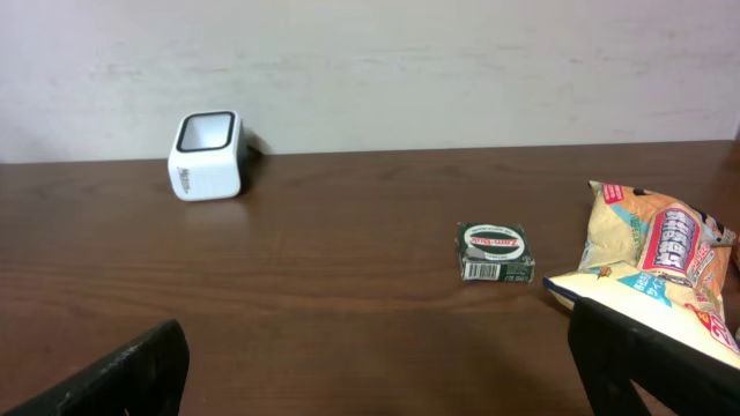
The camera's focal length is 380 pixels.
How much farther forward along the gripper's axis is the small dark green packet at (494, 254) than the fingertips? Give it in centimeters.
22.2 cm forward.
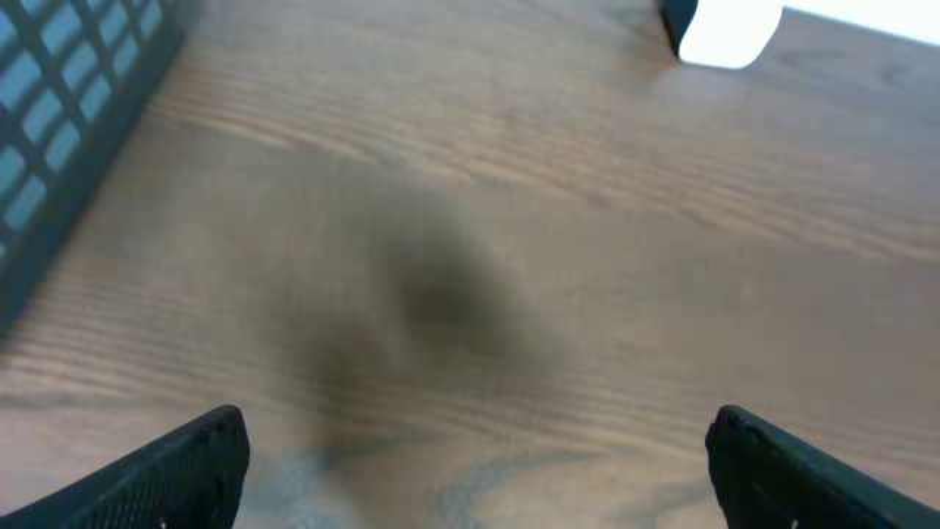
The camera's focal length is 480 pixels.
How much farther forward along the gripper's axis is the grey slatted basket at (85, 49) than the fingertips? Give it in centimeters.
20.0 cm forward.
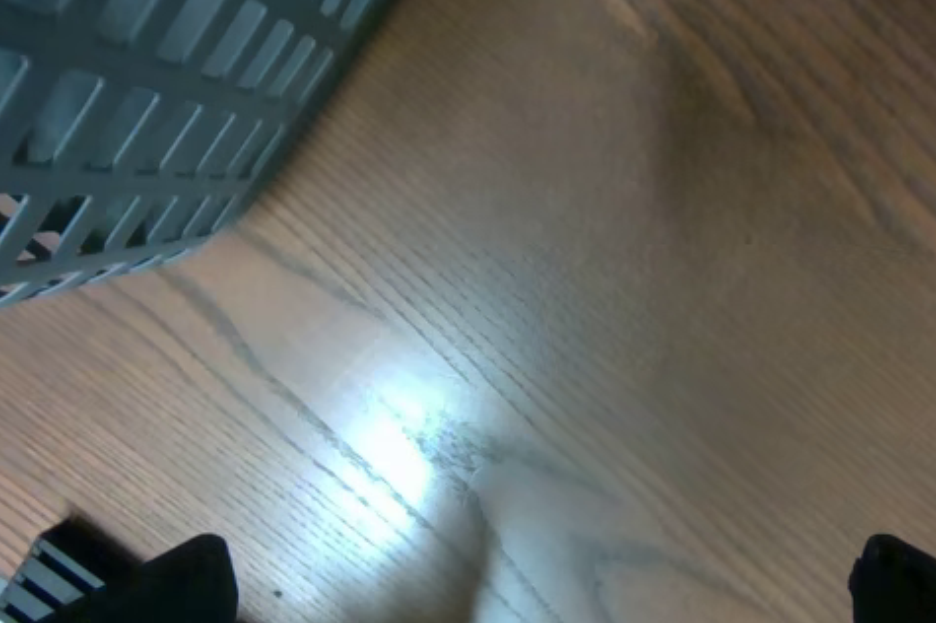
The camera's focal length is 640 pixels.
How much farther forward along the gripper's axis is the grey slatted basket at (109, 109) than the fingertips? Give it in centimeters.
10.6 cm forward.
